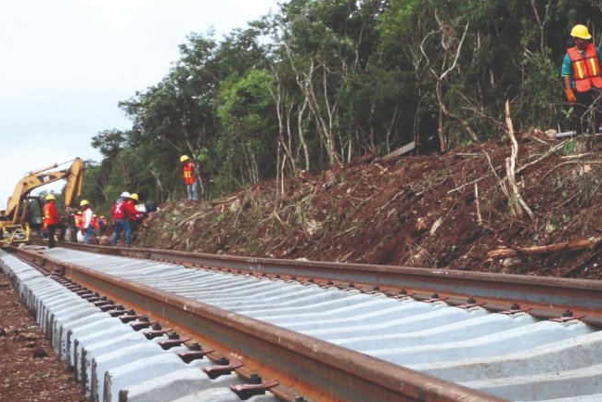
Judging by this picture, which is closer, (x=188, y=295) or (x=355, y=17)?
(x=188, y=295)

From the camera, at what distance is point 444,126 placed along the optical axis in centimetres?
1983

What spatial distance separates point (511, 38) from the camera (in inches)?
693

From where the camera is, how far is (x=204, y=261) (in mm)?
10180

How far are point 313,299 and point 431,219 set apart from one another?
3836 millimetres

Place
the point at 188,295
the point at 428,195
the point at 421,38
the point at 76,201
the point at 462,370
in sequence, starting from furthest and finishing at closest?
1. the point at 76,201
2. the point at 421,38
3. the point at 428,195
4. the point at 188,295
5. the point at 462,370

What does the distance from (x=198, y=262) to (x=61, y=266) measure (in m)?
1.83

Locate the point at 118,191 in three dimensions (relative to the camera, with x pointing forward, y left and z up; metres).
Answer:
(65.52, 16.22, 0.82)

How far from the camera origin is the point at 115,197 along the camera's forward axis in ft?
220

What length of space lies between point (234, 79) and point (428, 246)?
29.5 metres

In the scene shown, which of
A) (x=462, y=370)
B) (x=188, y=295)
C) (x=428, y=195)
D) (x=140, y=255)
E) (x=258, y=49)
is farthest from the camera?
(x=258, y=49)

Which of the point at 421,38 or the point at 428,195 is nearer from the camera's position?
the point at 428,195

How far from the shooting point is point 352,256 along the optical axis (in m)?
9.97

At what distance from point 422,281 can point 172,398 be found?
117 inches

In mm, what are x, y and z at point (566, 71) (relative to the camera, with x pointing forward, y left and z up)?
(10119, -3631, 1765)

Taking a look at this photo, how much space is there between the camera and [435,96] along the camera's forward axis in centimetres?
2116

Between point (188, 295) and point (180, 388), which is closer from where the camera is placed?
point (180, 388)

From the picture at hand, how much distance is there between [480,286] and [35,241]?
80.1 ft

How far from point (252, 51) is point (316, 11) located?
602 inches

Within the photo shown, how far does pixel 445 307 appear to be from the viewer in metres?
4.42

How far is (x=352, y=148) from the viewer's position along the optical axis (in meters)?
25.9

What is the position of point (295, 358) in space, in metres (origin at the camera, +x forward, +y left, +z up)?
(2.90, 0.02, -0.62)

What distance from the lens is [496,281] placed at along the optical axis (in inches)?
187
